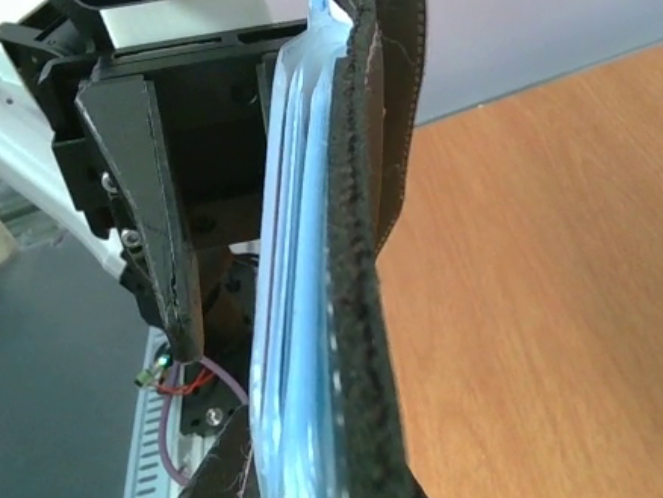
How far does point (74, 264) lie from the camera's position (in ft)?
2.444

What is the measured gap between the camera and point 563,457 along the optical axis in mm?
414

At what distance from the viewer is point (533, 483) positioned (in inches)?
16.07

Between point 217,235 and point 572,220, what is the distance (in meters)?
0.429

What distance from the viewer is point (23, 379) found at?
631mm

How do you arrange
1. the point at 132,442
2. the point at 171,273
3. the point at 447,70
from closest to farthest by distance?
1. the point at 171,273
2. the point at 132,442
3. the point at 447,70

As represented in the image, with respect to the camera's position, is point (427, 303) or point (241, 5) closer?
point (241, 5)

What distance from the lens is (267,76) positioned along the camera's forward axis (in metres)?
0.168

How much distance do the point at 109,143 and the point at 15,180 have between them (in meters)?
0.351

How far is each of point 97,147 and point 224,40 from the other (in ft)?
0.184

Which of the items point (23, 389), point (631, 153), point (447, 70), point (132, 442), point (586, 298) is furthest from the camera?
point (447, 70)

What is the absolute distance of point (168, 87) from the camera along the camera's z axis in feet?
0.547

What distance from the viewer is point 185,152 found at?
0.185 metres

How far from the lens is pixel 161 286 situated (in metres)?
0.126

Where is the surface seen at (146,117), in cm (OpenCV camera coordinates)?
(-4.8, -3.4, 15.0)

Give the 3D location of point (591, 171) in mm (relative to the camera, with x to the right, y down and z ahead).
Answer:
(246, -74, 575)

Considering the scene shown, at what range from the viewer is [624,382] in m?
0.434

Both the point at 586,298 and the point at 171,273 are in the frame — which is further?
the point at 586,298

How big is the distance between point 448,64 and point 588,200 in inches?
11.05

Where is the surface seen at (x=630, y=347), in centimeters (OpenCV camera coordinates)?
(21.9, 7.2, 45.0)

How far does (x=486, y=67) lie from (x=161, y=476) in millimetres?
595

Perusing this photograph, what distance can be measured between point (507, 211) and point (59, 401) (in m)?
0.483

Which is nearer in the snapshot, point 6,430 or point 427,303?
point 427,303
